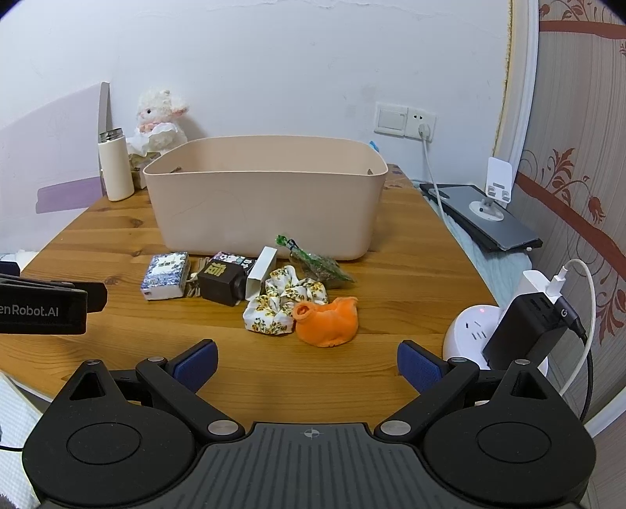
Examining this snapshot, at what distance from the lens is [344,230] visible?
0.335 m

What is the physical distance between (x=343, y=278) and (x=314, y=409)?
0.148 metres

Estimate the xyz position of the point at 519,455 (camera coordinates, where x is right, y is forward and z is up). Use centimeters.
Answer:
(4.3, 4.0, -3.7)

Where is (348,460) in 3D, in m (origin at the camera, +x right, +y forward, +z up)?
(0.007, 0.048, -0.036)

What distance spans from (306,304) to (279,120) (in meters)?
0.643

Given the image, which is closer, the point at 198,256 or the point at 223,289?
the point at 223,289

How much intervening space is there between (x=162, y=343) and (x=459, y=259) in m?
0.410

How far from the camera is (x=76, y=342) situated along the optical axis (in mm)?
238

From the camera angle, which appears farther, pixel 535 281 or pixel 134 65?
pixel 134 65

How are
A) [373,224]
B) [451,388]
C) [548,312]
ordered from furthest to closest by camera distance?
1. [373,224]
2. [548,312]
3. [451,388]

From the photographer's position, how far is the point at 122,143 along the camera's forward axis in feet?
1.562

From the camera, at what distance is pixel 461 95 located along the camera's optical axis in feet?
2.137

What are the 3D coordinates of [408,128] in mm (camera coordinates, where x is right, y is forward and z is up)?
(272, 725, 418)

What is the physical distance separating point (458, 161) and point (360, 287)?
701mm

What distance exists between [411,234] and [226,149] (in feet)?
1.131

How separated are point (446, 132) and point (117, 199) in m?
0.890

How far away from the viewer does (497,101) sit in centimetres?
64.4

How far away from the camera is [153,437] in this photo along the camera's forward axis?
4.9cm

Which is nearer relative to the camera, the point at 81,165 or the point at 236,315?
the point at 236,315

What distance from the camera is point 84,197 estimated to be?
0.699 metres

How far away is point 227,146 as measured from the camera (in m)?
0.457

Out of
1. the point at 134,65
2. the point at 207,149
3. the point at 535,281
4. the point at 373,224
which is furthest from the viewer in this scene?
the point at 134,65

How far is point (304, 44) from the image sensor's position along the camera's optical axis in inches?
23.02
